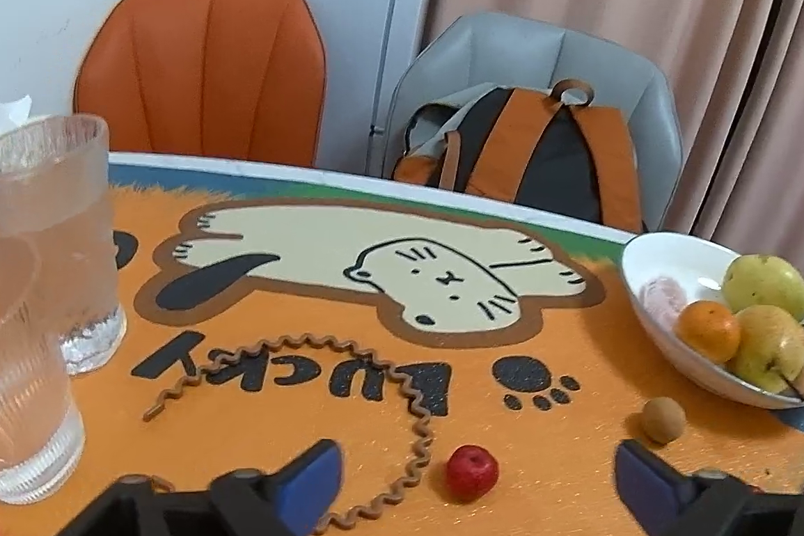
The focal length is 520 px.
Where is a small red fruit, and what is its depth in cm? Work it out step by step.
Location: (472, 468)
Endpoints: (451, 454), (487, 491)
Size in the image = √((487 - 451)² + (491 - 454)²) = 52 px
True size ≈ 2.3 cm
Distance from the camera = focal length × true size / size in the image = 520 × 2.3 / 52 = 23.0 cm
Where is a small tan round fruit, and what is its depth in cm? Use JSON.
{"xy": [661, 418], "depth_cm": 27.5}
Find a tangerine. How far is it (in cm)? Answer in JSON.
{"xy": [708, 326], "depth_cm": 29.3}
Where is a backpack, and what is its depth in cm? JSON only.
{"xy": [526, 147], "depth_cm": 68.8}
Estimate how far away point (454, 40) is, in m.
0.74
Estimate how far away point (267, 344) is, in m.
0.27
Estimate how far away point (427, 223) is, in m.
0.43
